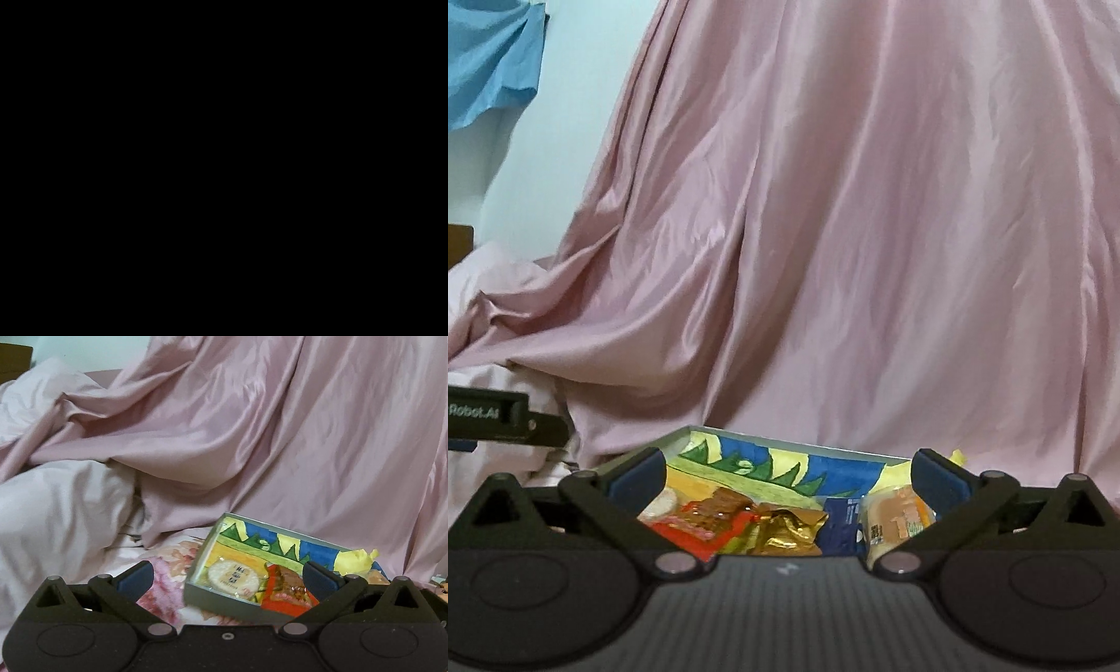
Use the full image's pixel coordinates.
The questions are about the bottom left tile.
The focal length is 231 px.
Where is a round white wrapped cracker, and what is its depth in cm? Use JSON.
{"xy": [233, 577], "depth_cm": 30.2}
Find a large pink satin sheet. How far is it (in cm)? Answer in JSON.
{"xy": [287, 417], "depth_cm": 42.2}
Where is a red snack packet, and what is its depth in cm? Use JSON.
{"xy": [290, 599], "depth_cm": 26.1}
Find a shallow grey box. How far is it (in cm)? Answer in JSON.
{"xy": [222, 605], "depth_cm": 25.2}
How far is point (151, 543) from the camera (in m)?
0.41
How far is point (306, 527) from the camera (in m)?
0.56
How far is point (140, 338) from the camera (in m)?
0.57
